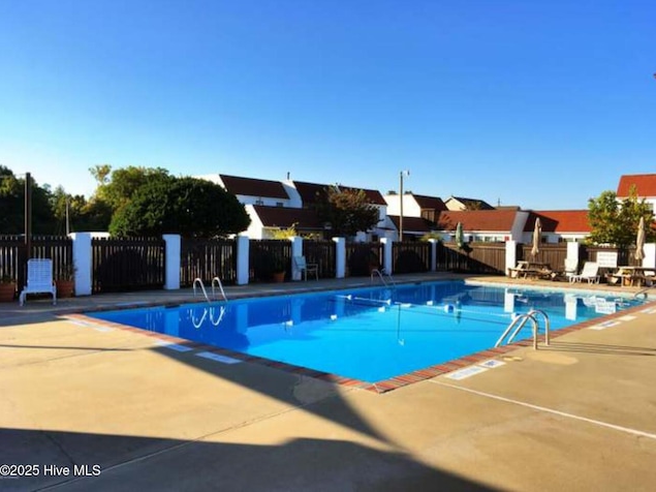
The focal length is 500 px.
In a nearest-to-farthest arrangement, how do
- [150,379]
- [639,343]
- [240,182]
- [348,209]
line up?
[150,379], [639,343], [348,209], [240,182]

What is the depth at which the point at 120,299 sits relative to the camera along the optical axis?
12510 millimetres

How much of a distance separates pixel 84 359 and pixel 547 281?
18482mm

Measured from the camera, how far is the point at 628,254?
21.0 m

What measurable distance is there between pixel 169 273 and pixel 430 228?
3951 centimetres

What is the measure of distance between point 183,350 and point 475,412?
3914 mm

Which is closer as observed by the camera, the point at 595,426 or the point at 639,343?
the point at 595,426

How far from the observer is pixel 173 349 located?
21.9ft

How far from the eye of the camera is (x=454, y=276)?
22662 mm

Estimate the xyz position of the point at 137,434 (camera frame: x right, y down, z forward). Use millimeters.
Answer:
(-1429, 1417, 3788)

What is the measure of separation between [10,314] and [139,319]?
2374mm

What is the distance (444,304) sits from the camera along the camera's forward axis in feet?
49.0

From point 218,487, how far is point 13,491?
1170mm

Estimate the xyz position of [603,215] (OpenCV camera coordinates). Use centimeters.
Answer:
(1872, -207, 3424)

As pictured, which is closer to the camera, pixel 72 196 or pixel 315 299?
pixel 315 299

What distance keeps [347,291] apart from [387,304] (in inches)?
97.5

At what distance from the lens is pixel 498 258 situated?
24.0m

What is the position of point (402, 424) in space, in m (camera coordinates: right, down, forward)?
(0.59, 1.41, 4.00)

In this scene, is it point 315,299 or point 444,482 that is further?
point 315,299

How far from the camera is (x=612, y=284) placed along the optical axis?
62.9ft

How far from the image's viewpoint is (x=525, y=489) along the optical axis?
9.80 feet

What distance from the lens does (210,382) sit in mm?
5159

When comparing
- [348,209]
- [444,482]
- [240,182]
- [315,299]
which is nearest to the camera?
[444,482]
